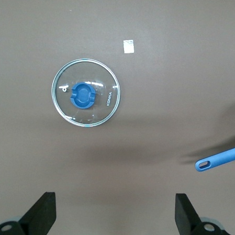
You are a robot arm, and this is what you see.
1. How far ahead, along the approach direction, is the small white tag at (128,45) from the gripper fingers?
The small white tag at (128,45) lies ahead of the gripper tips, along the gripper axis, by 0.356 meters.
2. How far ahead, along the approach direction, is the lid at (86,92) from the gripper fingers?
The lid at (86,92) lies ahead of the gripper tips, along the gripper axis, by 0.318 meters.
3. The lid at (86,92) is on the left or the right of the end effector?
To reach the lid at (86,92), the hand has to go left.
